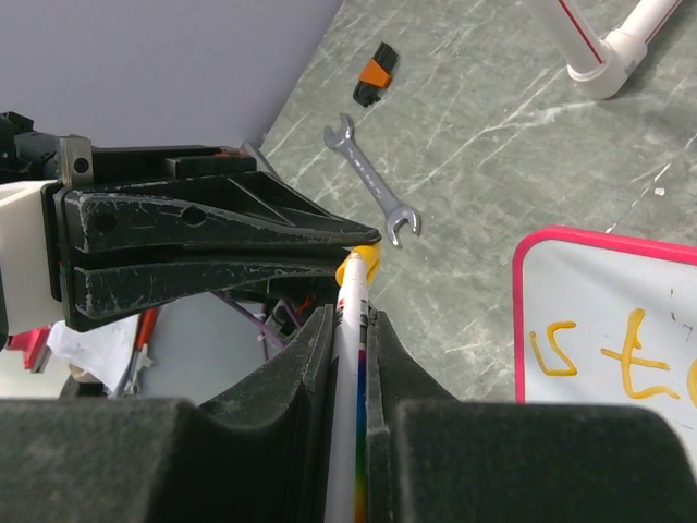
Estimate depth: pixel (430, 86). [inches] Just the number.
20.6
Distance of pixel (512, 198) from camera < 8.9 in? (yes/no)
No.
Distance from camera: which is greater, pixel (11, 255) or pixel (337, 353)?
pixel (11, 255)
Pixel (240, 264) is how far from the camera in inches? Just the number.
8.3
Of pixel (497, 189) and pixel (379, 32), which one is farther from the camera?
pixel (379, 32)
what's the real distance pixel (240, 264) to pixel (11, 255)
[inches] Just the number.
3.3
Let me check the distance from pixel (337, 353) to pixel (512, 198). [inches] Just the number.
14.6
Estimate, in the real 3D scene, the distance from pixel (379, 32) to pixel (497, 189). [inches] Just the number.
11.6
